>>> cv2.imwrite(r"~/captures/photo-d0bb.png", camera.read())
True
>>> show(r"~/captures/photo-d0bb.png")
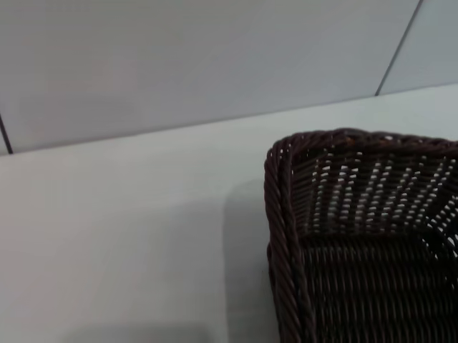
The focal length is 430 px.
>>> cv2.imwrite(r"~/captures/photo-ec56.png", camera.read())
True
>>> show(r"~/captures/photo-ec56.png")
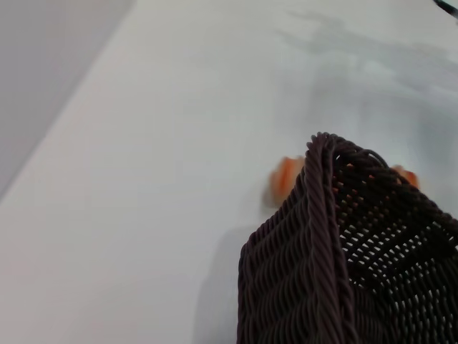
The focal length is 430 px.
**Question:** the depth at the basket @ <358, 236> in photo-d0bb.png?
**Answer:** 441 mm

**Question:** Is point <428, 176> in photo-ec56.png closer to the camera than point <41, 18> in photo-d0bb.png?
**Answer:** Nope

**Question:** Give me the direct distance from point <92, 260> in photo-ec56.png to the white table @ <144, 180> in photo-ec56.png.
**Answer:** 88 mm

